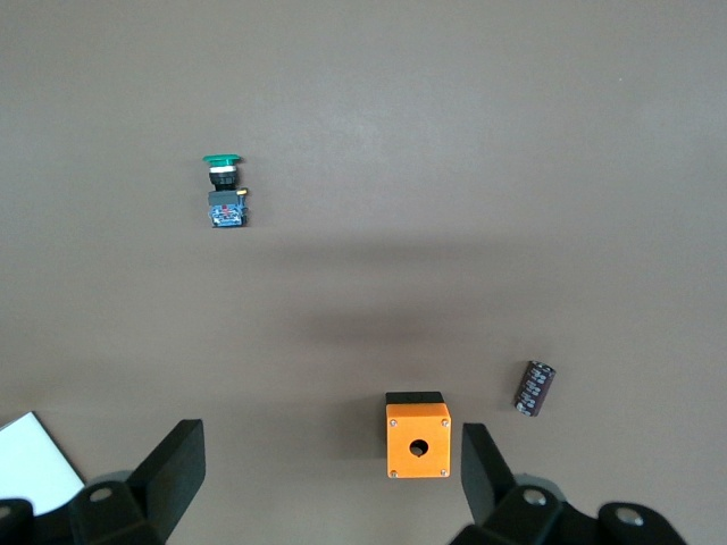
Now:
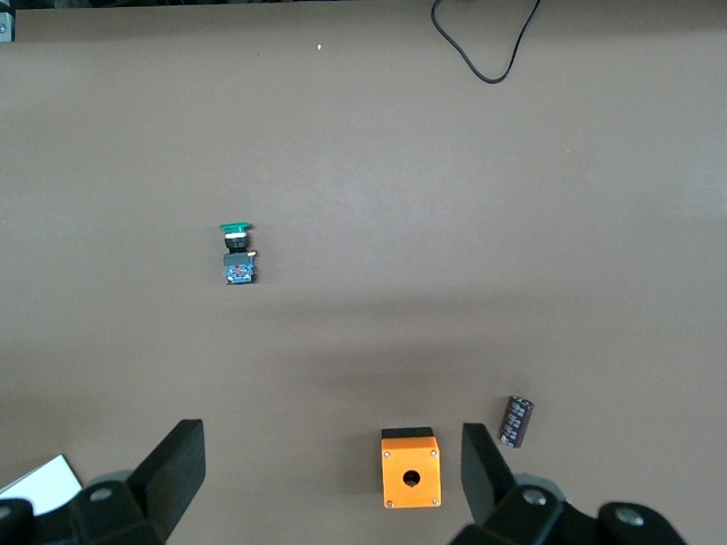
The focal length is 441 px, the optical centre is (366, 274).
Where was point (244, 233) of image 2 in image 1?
[233, 167]
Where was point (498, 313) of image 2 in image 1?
[523, 269]
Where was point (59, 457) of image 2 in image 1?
[29, 414]
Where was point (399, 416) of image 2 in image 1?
[406, 379]
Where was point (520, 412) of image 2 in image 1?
[541, 379]
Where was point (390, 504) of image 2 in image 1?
[394, 474]
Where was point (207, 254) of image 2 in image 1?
[189, 192]
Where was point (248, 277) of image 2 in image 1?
[237, 220]
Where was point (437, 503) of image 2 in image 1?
[446, 474]
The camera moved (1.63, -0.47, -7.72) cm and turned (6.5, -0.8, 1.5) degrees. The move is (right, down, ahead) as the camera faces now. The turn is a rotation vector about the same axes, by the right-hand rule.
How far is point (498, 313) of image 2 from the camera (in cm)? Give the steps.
In image 1: (523, 269)
Lens distortion: small
Without the rotation = (523, 269) rotated by (-6.5, 0.8, -1.5) degrees = (531, 315)
Parallax in x = 531 - 498 = 33 px
Pixels from centre = 531 - 366 = 165 px
Depth = (focal length * move right - pixels from centre * move ahead) / parallax = (441 * 1.63 - 165 * (-7.72)) / 33 = (718.83 - (-1273.8)) / 33 = 1992.63 / 33 = 60.4 cm
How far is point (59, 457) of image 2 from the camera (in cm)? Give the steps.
In image 1: (29, 414)
Lens distortion: small
Without the rotation = (29, 414) rotated by (-6.5, 0.8, -1.5) degrees = (28, 479)
Parallax in x = 28 - 59 = -31 px
Pixels from centre = 28 - 366 = -338 px
Depth = (focal length * move right - pixels from centre * move ahead) / parallax = (441 * 1.63 - (-338) * (-7.72)) / (-31) = (718.83 - 2609.36) / (-31) = -1890.53 / (-31) = 61.0 cm
